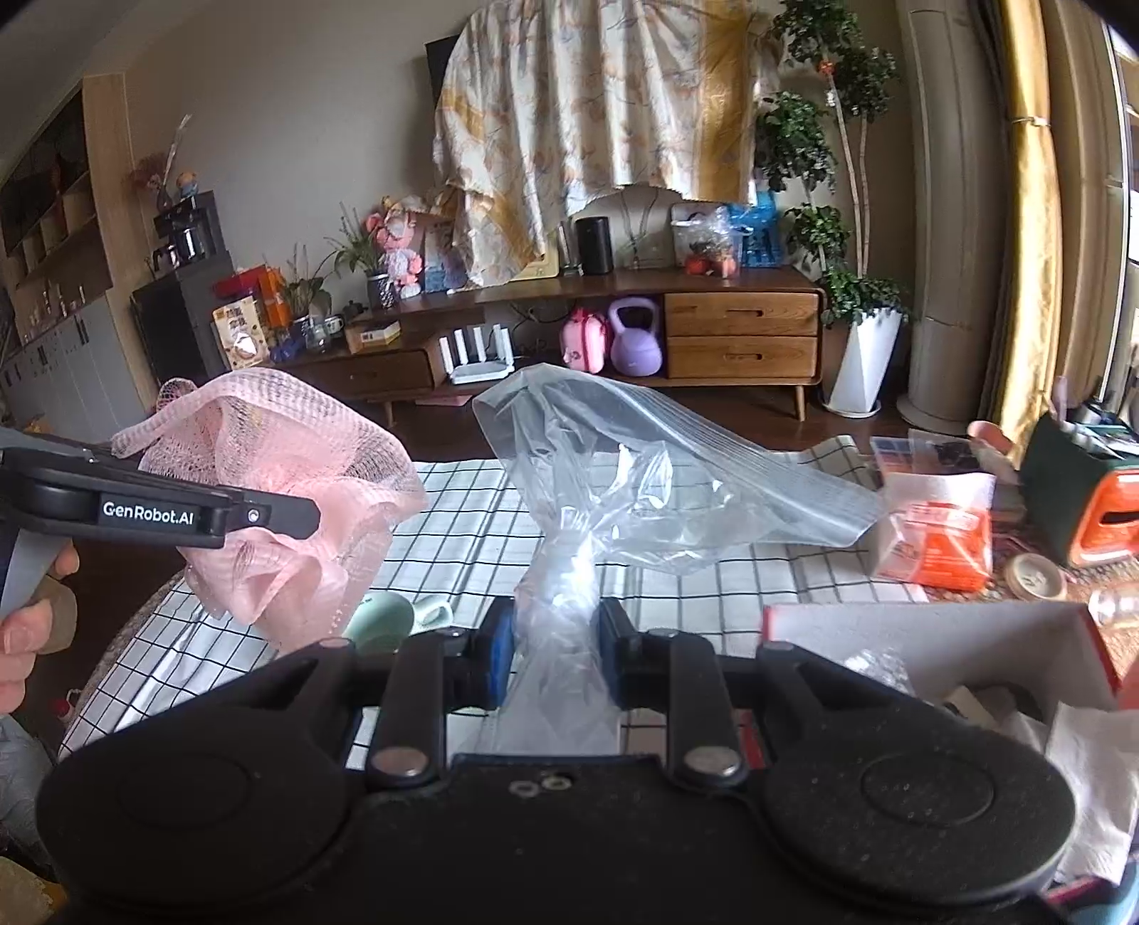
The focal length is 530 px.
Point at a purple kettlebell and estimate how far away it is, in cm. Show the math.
Location: (634, 351)
Edges: (612, 337), (657, 335)
Apparent span = sqrt((657 - 612)^2 + (337 - 335)^2) = 45 px
Real span ≈ 14.4 cm
Distance = focal length * real span / apparent span = 530 * 14.4 / 45 = 169.6 cm
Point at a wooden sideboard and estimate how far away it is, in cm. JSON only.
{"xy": [753, 329], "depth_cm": 151.0}
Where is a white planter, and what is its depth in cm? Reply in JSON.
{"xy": [852, 396], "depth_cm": 157.6}
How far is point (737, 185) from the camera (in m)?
1.432
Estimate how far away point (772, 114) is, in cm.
119.5
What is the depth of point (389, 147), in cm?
166.6
